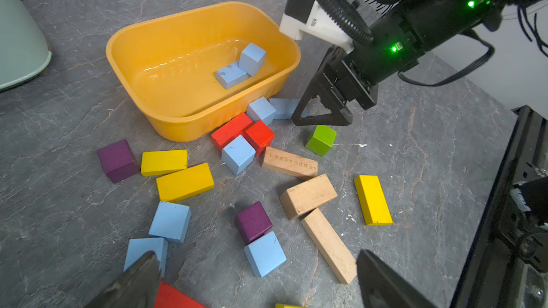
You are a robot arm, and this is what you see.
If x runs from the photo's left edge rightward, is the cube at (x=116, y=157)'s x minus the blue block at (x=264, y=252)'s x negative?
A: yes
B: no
A: yes
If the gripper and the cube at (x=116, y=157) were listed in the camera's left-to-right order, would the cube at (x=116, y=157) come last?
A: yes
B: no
B: no
